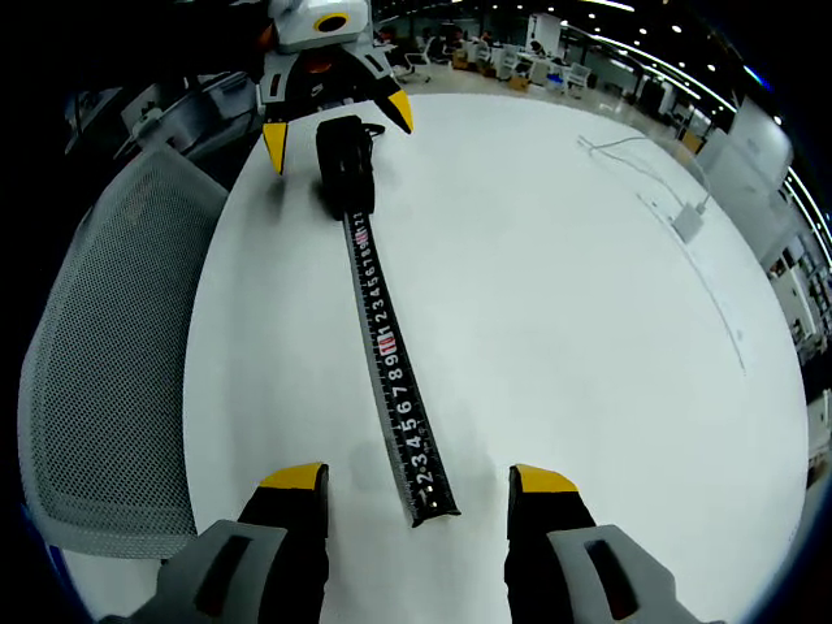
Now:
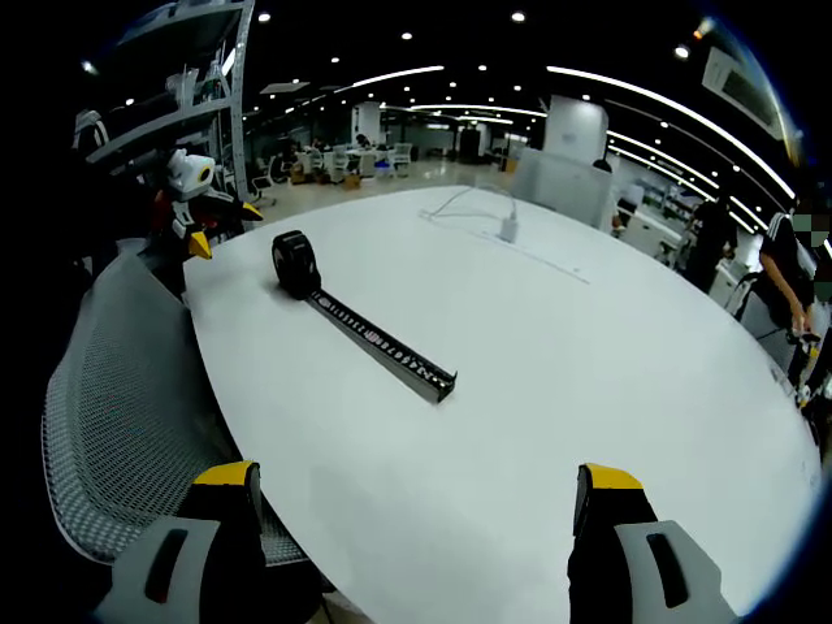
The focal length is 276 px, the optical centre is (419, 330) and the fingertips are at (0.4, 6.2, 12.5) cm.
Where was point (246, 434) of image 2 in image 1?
[194, 417]
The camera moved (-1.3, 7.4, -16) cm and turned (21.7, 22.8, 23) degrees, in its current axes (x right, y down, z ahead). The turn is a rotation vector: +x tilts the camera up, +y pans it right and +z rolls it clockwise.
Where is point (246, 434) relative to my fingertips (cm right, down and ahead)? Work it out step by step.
In image 1: (194, 417)
Lens distortion: too large to triangulate
Depth by eye ≈ 19.1 cm
Right of the camera ≈ -14.9 cm
Down from the camera ≈ 9.0 cm
From the fingertips = (right, down, depth) - fingertips = (-14.9, 9.0, 19.1) - (0.4, 6.2, 12.5) = (-15.3, 2.8, 6.6) cm
Would the fingertips close on that exact spot? no
